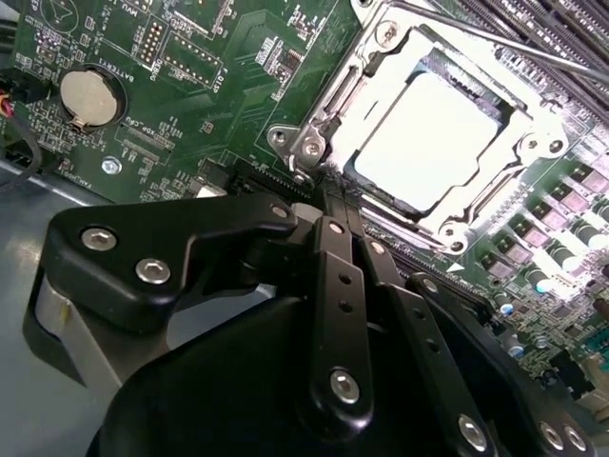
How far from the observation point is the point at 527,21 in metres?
0.125

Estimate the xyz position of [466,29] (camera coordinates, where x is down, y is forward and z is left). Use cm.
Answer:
(-6.6, 12.6, -5.5)

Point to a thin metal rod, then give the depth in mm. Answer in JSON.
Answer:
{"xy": [495, 41], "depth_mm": 128}

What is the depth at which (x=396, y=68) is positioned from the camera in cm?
12.8

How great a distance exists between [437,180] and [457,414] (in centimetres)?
10.0

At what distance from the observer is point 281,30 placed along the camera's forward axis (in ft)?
0.423

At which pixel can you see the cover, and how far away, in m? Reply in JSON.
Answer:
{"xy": [328, 99], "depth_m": 0.135}

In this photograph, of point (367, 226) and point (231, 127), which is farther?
point (367, 226)

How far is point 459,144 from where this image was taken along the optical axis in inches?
5.53

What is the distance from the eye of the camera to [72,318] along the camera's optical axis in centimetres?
6.9

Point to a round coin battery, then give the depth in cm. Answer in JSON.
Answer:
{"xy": [87, 97], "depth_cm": 13.4}

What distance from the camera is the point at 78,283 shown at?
0.222 feet

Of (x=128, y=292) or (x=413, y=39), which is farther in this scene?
(x=413, y=39)

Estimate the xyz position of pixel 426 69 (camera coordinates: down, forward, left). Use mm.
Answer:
(-54, 129, -43)

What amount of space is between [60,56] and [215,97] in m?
0.056

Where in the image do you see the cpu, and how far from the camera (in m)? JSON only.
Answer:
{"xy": [428, 144], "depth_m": 0.140}

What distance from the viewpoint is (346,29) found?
0.421ft

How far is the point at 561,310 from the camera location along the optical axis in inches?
7.50

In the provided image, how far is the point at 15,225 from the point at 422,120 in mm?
149

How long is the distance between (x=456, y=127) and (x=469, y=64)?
2.2 centimetres

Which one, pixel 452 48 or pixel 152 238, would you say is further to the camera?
pixel 452 48
